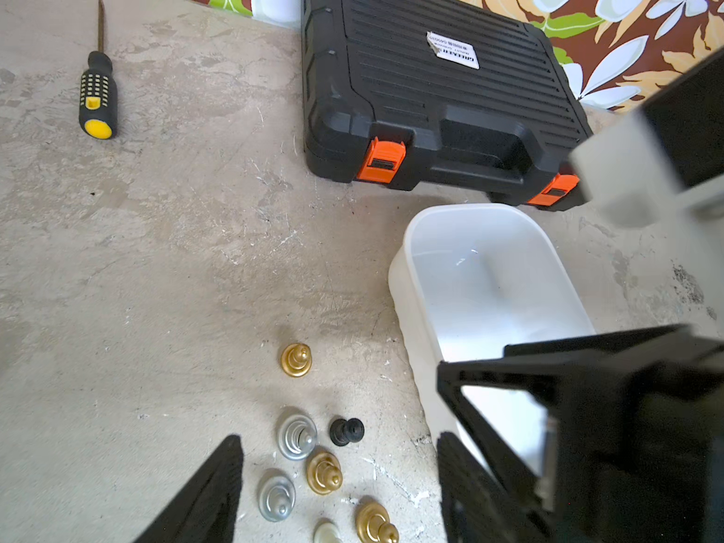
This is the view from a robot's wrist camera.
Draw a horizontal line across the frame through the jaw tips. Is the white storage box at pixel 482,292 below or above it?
above

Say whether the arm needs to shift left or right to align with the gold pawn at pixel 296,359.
left

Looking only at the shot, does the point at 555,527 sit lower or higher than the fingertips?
lower

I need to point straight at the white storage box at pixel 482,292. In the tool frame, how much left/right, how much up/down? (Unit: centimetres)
right by 15.0 cm, down by 8.1 cm

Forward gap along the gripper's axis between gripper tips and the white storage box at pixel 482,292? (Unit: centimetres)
23.2 cm

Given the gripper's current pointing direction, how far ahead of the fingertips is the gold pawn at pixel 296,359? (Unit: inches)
5.2 in

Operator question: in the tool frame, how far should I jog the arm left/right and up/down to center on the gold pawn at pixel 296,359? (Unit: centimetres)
left by 3.8 cm, down by 8.1 cm

